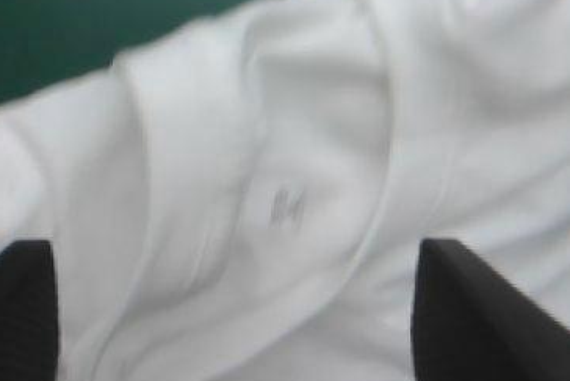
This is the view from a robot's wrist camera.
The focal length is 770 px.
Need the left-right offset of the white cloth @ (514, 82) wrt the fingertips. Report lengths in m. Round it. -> right: 0.09
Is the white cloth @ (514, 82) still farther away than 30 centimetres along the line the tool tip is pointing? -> no
